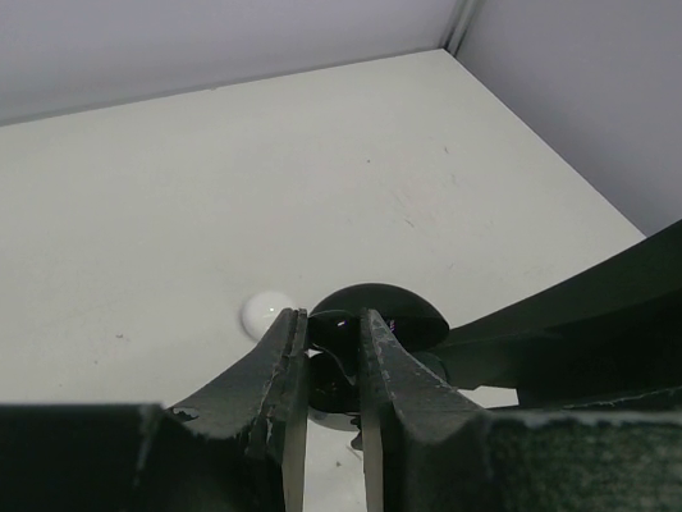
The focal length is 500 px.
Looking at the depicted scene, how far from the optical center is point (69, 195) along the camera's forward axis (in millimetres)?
492

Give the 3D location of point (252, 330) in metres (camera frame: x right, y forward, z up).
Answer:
(-0.077, 0.437, -0.065)

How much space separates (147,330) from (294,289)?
0.137m

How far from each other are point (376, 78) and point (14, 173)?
18.97 inches

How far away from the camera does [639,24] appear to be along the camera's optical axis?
62.0 cm

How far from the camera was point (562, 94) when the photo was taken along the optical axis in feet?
2.392

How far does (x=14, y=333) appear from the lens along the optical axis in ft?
1.307

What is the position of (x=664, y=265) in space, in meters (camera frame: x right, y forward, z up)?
(0.098, 0.151, -0.003)

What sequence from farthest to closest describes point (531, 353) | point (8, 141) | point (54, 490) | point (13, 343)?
point (8, 141) > point (13, 343) > point (531, 353) > point (54, 490)

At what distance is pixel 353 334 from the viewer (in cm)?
14.4

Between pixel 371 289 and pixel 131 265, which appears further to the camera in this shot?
pixel 131 265

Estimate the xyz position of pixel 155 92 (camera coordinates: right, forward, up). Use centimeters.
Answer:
(-23.2, 62.4, 20.4)

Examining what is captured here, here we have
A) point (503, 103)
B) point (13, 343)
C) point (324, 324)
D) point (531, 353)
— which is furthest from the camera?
point (503, 103)

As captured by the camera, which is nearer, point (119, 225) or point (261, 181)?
point (119, 225)

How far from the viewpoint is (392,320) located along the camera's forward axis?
0.513 ft

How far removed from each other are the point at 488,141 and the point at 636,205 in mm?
216

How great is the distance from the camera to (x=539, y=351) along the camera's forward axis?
173 millimetres

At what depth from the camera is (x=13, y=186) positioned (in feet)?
1.587

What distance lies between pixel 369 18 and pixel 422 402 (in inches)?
29.43

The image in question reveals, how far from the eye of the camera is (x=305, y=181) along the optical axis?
57.4cm

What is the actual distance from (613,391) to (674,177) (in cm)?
58.8

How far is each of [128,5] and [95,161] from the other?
171 mm

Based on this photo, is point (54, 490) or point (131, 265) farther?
point (131, 265)
